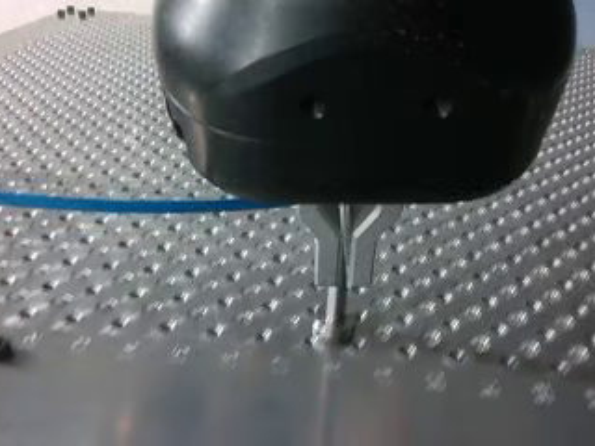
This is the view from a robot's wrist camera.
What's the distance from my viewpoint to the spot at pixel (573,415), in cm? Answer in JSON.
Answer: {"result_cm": 20.4}
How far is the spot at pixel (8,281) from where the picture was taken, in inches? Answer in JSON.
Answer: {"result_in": 10.2}
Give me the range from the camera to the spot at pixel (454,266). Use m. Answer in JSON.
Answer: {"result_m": 0.288}
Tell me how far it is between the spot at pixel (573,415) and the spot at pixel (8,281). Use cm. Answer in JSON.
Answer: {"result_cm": 24.3}
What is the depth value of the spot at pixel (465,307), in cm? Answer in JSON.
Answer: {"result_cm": 25.8}
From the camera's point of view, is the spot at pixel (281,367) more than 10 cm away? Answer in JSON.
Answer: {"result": true}
